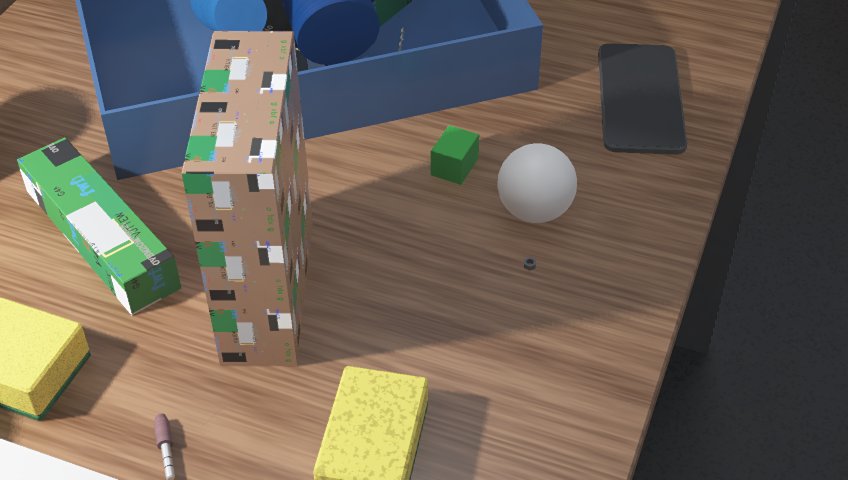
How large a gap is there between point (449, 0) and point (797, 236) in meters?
1.18

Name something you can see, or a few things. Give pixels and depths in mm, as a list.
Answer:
- block (454,154): 1066 mm
- plug (165,443): 884 mm

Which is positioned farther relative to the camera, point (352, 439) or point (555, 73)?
point (555, 73)

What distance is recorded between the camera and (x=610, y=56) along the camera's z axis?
119.7cm

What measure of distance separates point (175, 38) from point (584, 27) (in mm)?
411

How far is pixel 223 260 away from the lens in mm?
859

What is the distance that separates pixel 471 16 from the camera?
125.3 cm

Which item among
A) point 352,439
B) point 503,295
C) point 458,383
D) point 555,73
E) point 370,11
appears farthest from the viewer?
point 555,73

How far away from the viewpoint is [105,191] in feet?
3.36

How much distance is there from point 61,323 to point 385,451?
0.27 meters

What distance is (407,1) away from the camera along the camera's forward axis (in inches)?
49.75

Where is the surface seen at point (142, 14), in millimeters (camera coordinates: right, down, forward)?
(-288, -230, 1259)

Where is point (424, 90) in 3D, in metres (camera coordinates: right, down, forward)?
(0.000, -0.137, 1.131)

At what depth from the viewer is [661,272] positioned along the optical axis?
100.9 cm

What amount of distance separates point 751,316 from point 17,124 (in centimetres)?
135.2

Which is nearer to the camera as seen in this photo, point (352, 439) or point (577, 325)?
point (352, 439)

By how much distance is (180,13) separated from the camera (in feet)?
4.13

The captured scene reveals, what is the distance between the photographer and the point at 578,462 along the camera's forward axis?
2.890 feet
